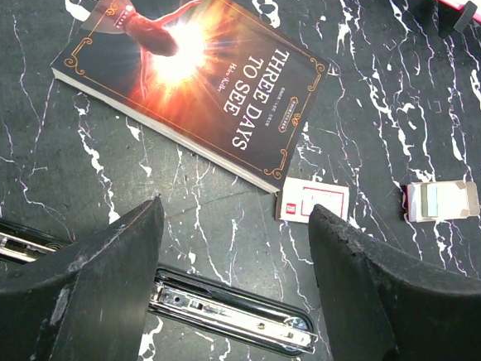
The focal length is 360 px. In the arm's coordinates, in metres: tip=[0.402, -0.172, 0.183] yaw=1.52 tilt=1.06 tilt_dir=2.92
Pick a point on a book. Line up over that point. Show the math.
Book: pixel (192, 67)
Spot straight below the gripper: (177, 214)
Offset right in the picture ~ 0.007 m
Offset up in the picture ~ 0.126 m
Picture right, in the arm's axes = (cos(yaw), sin(yaw)) = (cos(1.52), sin(1.52)) = (0.051, 0.999)
Picture up, in the arm's axes = (-sin(yaw), cos(yaw)) = (-0.999, 0.051)
Move = offset right * picture right + offset up * picture up = 0.007 * (0.051, 0.999) + 0.126 * (-0.999, 0.051) = (-0.126, 0.013) m
New position = tip + move = (0.402, -0.172) + (-0.126, 0.013) = (0.276, -0.159) m
Length of the move = sqrt((-0.126)**2 + 0.013**2) = 0.127 m
Lined up to begin with (within 0.02 m)? 0.127 >= 0.02, so no
